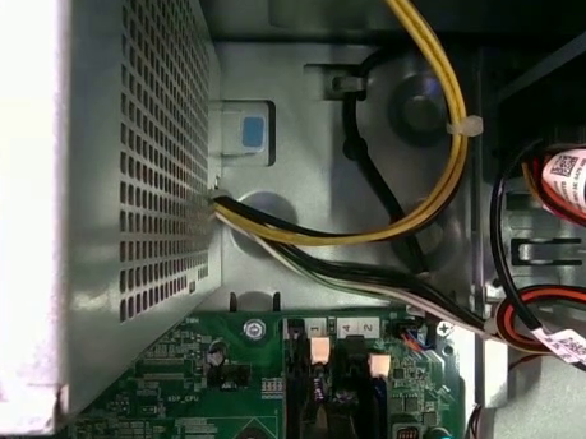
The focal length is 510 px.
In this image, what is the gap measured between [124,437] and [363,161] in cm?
14.1

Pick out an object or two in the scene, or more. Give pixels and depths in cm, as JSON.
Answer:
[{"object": "grey power supply box", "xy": [81, 167], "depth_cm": 5.5}]

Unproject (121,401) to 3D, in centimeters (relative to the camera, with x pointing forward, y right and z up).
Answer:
(18.9, -6.4, -6.9)

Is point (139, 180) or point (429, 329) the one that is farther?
point (429, 329)

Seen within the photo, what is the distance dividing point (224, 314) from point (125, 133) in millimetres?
128

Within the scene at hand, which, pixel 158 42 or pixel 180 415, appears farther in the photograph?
pixel 180 415

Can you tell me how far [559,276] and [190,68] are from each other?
16.4 centimetres

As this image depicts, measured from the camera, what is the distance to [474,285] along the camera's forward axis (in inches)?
8.06

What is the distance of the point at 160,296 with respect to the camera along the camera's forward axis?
95 mm

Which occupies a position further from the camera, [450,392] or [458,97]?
[450,392]

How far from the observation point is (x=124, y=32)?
0.072m

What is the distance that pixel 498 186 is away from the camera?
14.0cm

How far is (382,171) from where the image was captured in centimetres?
20.7

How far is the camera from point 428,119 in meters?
0.208

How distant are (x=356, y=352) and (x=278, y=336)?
0.100 ft

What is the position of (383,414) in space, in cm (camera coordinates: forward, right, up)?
(18.2, 3.3, -7.1)

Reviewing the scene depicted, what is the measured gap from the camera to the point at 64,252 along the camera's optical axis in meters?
0.051

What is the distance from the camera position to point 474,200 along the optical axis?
20.6cm
